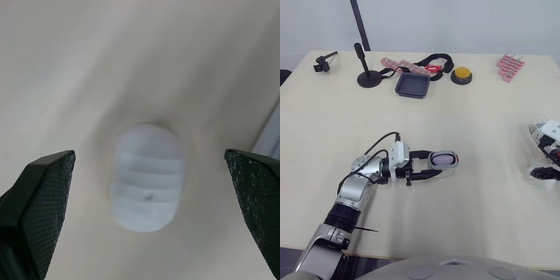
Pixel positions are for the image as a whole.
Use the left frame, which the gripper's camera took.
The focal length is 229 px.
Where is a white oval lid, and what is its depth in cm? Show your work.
Location: (147, 176)
Endpoints: (112, 173), (183, 182)
Apparent span = √((183 - 112)² + (182 - 173)²) = 72 px
Real span ≈ 4.1 cm
Distance = focal length × real span / apparent span = 229 × 4.1 / 72 = 13.0 cm
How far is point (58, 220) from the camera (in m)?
0.081
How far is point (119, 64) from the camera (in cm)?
13.4
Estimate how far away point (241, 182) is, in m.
0.090
